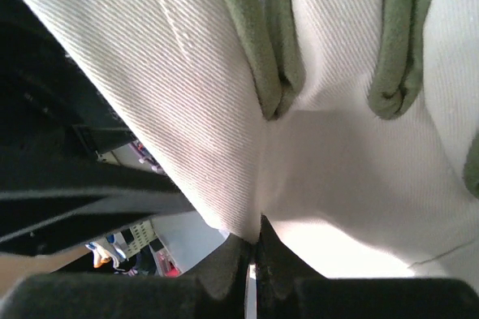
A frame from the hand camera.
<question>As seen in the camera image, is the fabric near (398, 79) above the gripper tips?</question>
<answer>Yes</answer>
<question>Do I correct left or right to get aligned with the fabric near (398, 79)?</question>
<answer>Right</answer>
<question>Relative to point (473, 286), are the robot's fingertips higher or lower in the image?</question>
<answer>Higher</answer>
